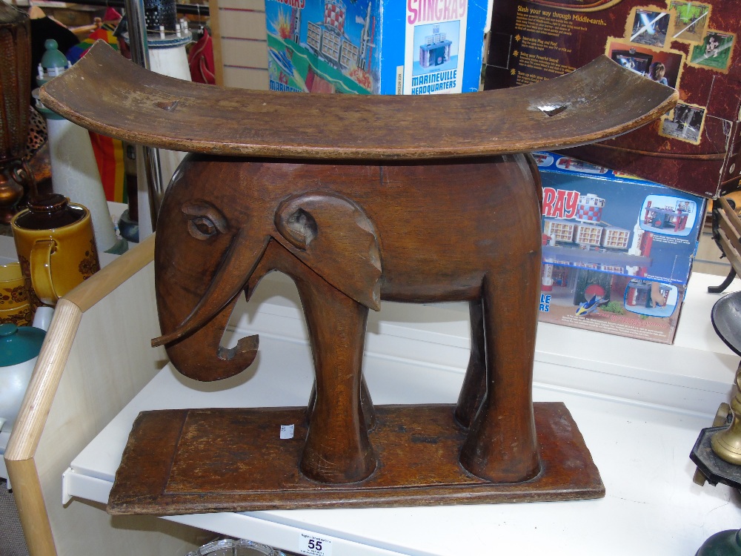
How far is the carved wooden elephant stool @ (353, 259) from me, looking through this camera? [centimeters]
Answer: 87.6
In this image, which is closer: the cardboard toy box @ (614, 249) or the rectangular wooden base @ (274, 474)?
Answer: rectangular wooden base
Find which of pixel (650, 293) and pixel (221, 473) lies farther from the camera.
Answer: pixel (650, 293)
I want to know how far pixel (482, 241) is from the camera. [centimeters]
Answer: 88.8
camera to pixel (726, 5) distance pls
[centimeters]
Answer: 104.7
